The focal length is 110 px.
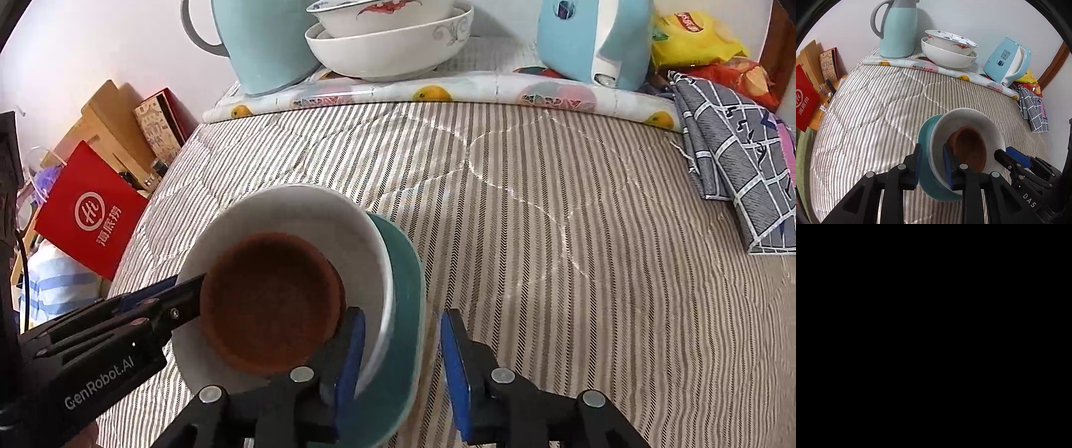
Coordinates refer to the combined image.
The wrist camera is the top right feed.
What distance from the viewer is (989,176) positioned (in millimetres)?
68

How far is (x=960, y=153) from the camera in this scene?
0.13 meters

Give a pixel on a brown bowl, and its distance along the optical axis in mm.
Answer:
(969, 152), 139 mm

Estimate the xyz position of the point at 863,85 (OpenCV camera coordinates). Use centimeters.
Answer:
(-17.9, -9.2, 22.5)

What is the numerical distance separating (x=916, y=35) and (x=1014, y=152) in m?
0.49

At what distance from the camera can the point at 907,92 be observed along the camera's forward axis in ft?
0.78

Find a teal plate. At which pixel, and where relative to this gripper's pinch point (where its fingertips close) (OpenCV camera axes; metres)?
[926,127], offset (-0.008, -0.022, 0.033)

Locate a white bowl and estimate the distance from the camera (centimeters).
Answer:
[968, 118], 15.4 centimeters

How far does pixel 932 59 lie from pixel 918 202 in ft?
1.12

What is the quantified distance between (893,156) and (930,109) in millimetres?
124

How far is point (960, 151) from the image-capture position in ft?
0.44

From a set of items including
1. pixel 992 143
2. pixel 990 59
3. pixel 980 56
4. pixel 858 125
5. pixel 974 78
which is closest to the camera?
pixel 992 143

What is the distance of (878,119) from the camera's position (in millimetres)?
193

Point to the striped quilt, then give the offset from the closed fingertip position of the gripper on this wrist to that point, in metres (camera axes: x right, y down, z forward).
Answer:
(868, 110), offset (-0.136, -0.056, 0.066)

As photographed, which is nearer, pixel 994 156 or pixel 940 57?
pixel 994 156

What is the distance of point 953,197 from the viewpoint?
117 millimetres

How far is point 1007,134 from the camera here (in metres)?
0.24

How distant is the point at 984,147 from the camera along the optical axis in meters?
0.14

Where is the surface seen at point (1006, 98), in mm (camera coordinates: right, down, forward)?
(290, -82, 331)

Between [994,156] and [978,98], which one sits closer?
[994,156]

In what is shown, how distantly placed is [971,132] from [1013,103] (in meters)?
0.34
